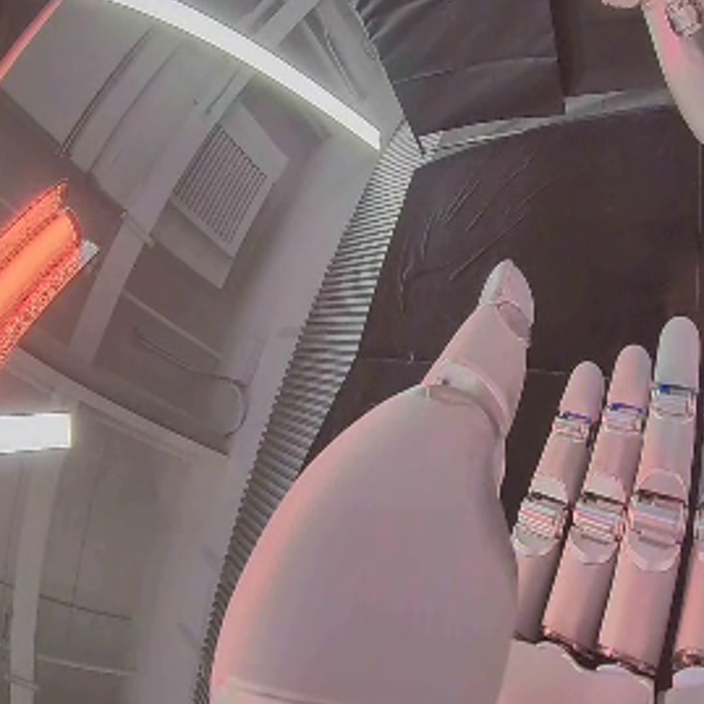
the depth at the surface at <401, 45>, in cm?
118.9 cm
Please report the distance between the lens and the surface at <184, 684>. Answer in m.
1.421 m
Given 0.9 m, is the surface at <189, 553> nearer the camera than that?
No
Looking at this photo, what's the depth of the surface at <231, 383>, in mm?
2024 mm
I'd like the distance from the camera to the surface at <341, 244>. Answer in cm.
189.9 cm
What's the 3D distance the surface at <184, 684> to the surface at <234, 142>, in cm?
230.9 cm
